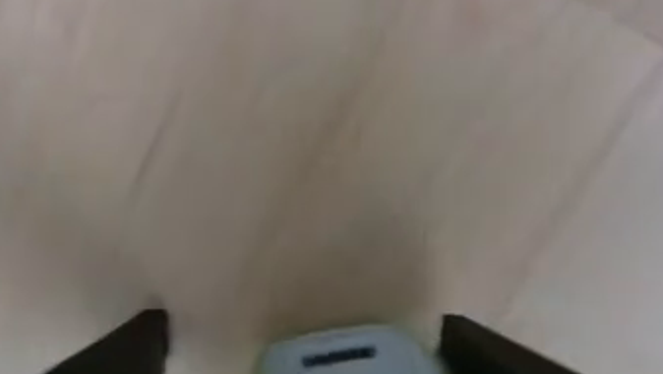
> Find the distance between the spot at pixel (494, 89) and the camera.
107 mm
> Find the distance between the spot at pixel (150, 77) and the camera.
95 mm
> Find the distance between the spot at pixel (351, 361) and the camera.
92 mm
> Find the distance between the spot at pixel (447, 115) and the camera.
107 mm
